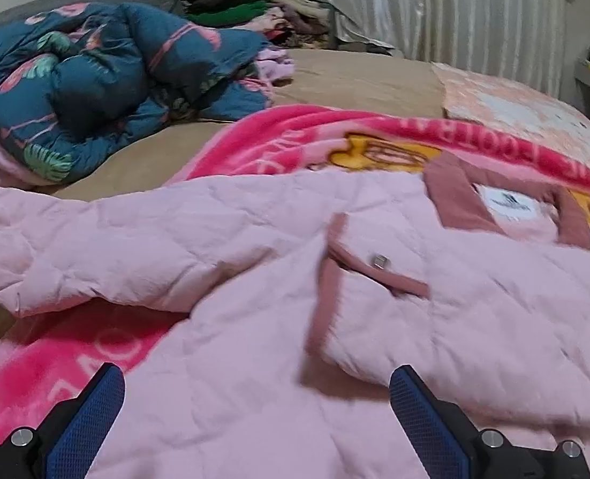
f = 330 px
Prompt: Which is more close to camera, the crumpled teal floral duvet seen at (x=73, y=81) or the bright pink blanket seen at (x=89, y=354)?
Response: The bright pink blanket is closer to the camera.

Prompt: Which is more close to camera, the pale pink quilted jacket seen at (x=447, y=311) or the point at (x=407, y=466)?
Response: The point at (x=407, y=466) is closer to the camera.

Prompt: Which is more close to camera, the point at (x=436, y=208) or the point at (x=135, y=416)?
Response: The point at (x=135, y=416) is closer to the camera.

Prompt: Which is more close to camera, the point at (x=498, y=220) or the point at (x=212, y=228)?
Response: The point at (x=212, y=228) is closer to the camera.

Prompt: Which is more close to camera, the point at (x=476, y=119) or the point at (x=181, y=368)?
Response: The point at (x=181, y=368) is closer to the camera.

